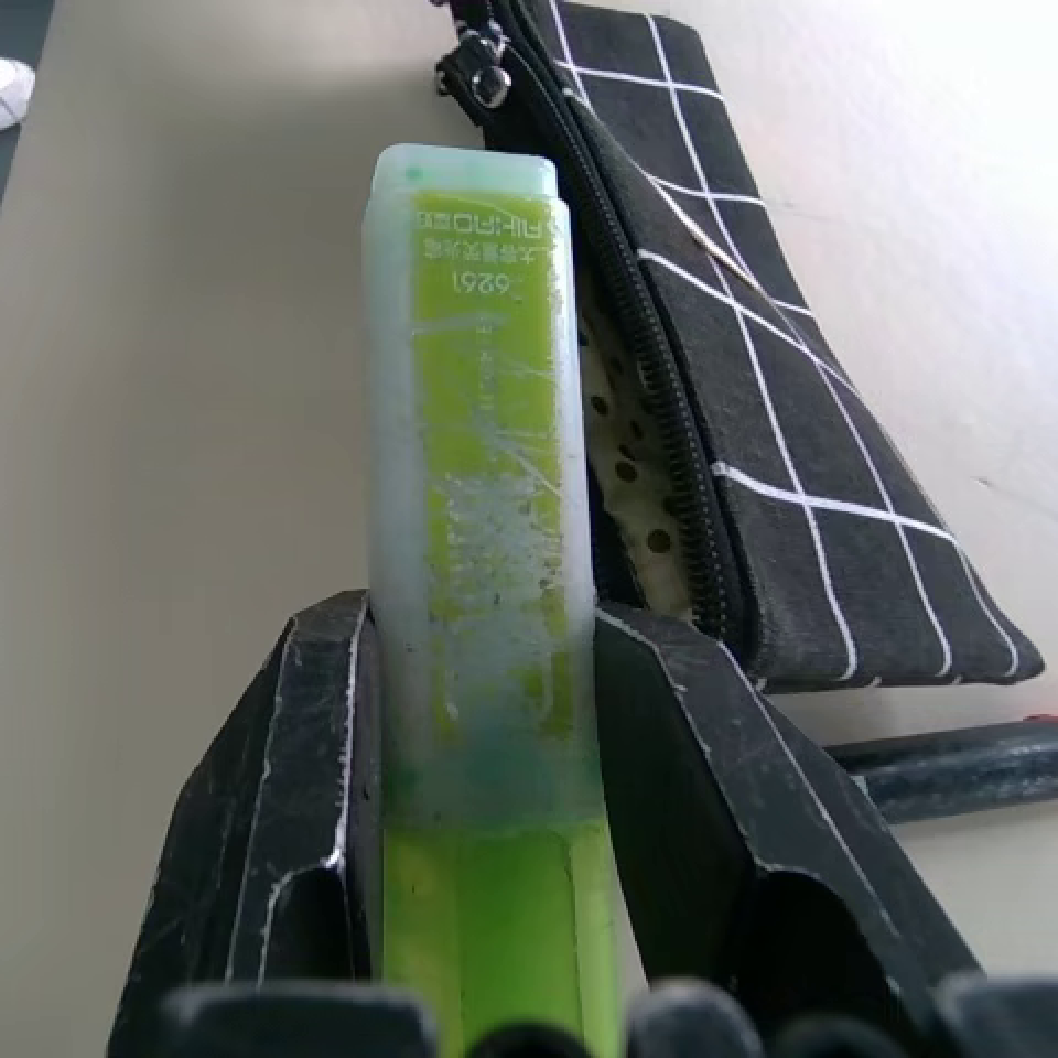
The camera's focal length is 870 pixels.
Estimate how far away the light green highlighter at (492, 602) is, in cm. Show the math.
Real span ≈ 2.4 cm
Edges: (372, 607), (594, 598)
Span in pixels = √((594 - 372)² + (607 - 598)²) = 222 px
Depth = focal length × real span / span in pixels = 870 × 2.4 / 222 = 9.4 cm
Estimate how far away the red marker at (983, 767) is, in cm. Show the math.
Real span ≈ 1.6 cm
Edges: (978, 729), (990, 809)
Span in pixels = √((990 - 978)² + (809 - 729)²) = 81 px
Depth = focal length × real span / span in pixels = 870 × 1.6 / 81 = 17.2 cm
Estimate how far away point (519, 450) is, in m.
0.10
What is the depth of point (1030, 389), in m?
0.24
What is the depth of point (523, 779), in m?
0.09
